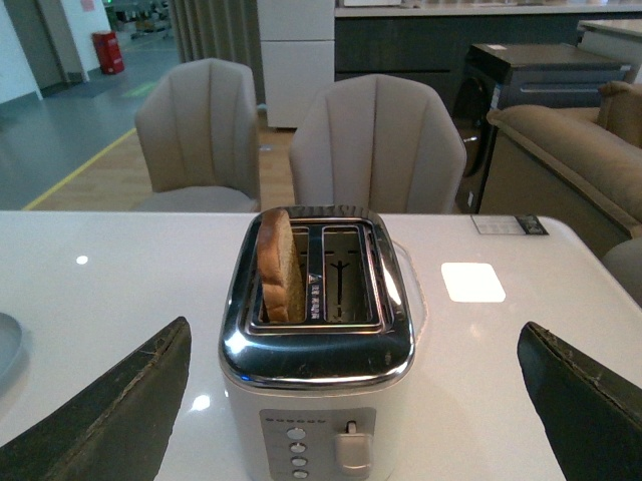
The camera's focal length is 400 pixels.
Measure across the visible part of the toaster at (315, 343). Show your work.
Real span ≈ 14.6 cm
Edge pixels: (219, 343), (413, 343)
Span in the image = 413 - 219 = 194 px
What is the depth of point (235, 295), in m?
0.344
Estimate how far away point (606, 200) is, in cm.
111.4
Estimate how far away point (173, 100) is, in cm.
141.6
